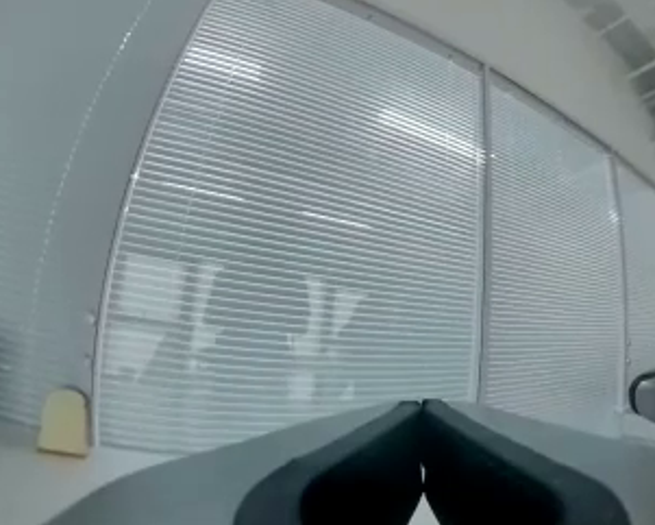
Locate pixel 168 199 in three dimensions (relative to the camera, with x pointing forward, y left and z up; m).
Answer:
(0.819, 0.401, 0.152)

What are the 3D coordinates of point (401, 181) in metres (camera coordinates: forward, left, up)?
(1.000, -0.227, 0.257)

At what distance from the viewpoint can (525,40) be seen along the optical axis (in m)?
1.309

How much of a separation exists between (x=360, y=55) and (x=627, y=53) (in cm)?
254.4

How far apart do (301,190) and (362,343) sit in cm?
45.3

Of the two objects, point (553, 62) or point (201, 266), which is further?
point (553, 62)

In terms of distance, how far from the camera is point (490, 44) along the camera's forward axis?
3.974 ft

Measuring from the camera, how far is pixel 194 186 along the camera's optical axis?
84.0cm

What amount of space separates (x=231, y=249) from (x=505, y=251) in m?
0.908

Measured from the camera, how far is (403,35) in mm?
1090

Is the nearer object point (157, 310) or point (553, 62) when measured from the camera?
point (157, 310)

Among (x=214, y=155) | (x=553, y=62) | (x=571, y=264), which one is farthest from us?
(x=553, y=62)

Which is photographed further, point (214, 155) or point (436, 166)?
point (436, 166)

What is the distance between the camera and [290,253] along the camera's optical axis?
2.904 feet

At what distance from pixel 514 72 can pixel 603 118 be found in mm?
866

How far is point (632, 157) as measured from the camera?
1.523 m

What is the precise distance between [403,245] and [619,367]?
138.4 cm

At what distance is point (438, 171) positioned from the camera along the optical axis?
1.042m

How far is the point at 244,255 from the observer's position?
855 millimetres

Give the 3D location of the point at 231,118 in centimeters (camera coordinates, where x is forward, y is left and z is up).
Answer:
(88.5, 27.6, 38.9)

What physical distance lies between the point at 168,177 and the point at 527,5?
2.084m

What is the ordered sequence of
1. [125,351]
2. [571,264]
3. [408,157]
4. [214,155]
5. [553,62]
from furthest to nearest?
1. [553,62]
2. [571,264]
3. [408,157]
4. [214,155]
5. [125,351]

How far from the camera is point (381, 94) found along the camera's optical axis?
102.8cm
